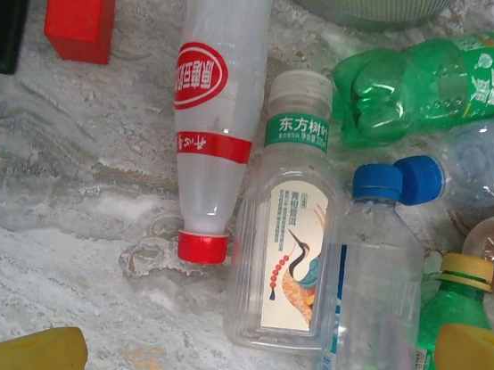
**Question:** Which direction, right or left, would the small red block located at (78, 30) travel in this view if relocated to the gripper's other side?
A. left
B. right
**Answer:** B

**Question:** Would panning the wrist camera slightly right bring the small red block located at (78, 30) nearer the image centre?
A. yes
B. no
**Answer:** B

